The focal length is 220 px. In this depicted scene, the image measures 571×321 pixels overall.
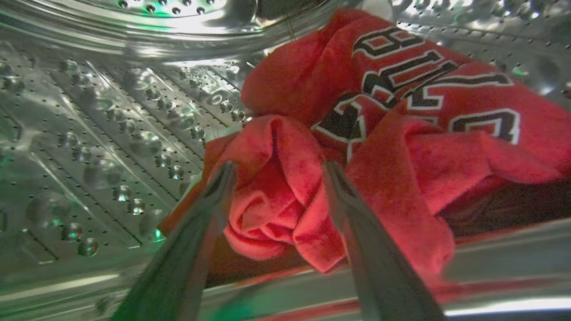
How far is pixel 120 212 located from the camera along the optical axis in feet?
0.634

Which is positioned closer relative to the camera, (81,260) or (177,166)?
(81,260)

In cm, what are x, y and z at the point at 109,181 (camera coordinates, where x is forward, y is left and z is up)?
(19.7, 15.8, -2.5)

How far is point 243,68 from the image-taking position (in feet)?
0.887

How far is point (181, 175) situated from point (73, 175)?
3.44 inches

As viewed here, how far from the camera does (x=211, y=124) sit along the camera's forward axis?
245mm

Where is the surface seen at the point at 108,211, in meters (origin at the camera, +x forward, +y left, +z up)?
(0.189, 0.153, -0.051)

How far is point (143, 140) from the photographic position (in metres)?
0.219

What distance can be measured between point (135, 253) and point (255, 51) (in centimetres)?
24.9

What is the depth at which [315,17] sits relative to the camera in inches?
10.53

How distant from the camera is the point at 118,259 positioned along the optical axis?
18.1 cm

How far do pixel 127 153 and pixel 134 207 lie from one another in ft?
0.173

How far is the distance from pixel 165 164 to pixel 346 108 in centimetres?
18.3

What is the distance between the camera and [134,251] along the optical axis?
0.188 m

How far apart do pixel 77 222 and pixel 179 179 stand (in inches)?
3.37

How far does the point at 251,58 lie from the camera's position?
27.4cm

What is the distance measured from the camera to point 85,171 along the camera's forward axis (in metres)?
0.190

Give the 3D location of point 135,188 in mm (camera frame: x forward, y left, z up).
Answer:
(205, 138, -32)

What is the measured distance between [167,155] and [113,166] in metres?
0.047
